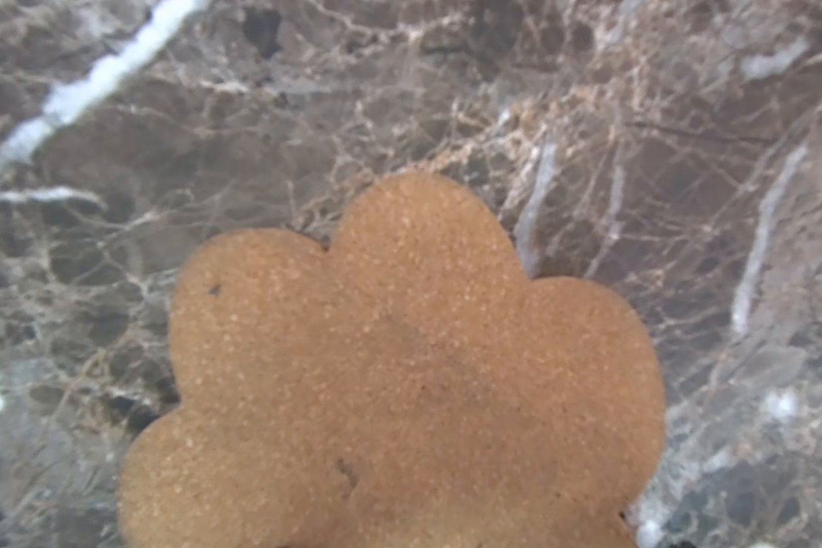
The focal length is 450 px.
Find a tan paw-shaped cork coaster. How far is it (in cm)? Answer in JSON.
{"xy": [414, 425], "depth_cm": 9.5}
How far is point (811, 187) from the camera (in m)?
0.101
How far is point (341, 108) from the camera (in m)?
0.092
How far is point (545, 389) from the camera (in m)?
0.096
